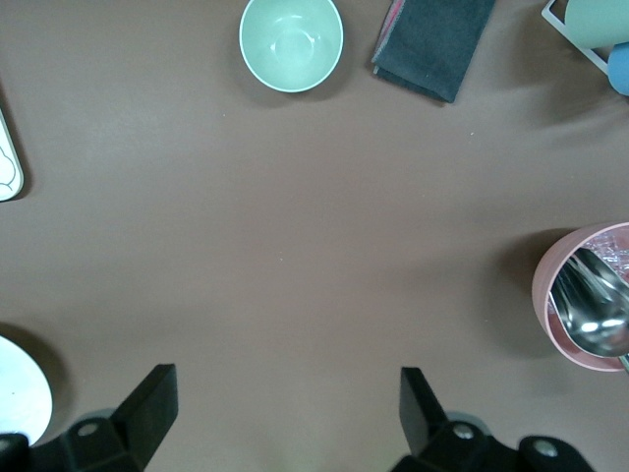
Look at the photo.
- How far must the arm move sideways so the gripper is aligned with the green bowl at [291, 38]? Use a full sentence.
- Lining my fingers up with the green bowl at [291, 38] takes a sideways move of 0.018 metres left.
- How far ahead, along the approach direction, is the green bowl at [291, 38] from the gripper fingers? Use a full sentence.
- Counting only the direction the gripper points, the green bowl at [291, 38] is ahead of the jaw tips by 0.346 metres.
- End effector frame, image vertical: up or down toward the green bowl at [291, 38]? Use a full sentence.
- In the gripper's camera frame, the direction toward the green bowl at [291, 38] is up.
